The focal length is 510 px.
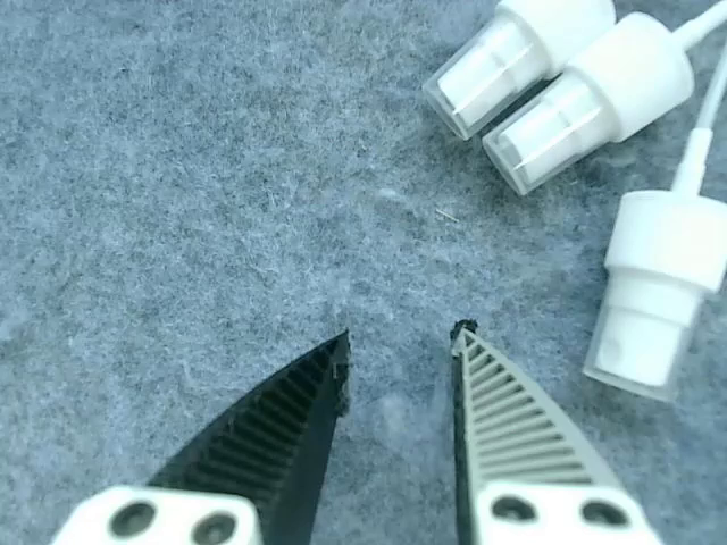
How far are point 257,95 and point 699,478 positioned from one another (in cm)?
14.3

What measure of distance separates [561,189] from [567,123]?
20 mm

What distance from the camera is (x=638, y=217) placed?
0.10 meters

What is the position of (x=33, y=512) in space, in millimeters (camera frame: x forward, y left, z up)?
(151, 97, -71)

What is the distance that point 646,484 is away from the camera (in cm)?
11.4

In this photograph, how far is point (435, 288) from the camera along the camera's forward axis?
128mm

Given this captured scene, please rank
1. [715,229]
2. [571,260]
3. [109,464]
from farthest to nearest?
[109,464], [571,260], [715,229]

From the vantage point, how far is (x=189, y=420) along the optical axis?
0.14m

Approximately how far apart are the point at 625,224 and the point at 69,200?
0.496ft

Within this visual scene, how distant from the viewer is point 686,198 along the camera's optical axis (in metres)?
0.10

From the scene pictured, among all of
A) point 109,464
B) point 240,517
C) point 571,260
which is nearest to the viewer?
point 240,517

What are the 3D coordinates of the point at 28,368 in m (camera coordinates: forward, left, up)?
(0.155, 0.100, -0.029)

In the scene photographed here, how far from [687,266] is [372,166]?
0.245 ft

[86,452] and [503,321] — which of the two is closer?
[503,321]

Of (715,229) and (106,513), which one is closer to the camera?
(106,513)

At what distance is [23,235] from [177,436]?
8.0 cm

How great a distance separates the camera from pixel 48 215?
158 millimetres

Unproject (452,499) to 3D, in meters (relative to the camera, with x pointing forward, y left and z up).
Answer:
(0.123, -0.022, -0.054)

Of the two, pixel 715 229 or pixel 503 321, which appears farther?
pixel 503 321

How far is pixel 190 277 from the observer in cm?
14.5

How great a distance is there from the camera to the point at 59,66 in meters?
0.16

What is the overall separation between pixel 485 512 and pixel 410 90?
0.336 feet

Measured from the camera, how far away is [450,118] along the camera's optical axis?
12.0 cm
